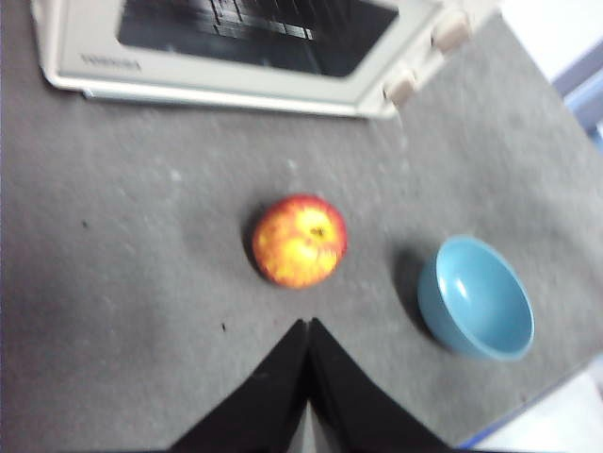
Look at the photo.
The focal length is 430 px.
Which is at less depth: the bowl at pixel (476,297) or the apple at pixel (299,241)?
Closer: the apple
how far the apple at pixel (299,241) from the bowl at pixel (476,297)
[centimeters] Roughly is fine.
Around 24 cm.
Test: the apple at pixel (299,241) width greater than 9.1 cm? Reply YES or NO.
NO
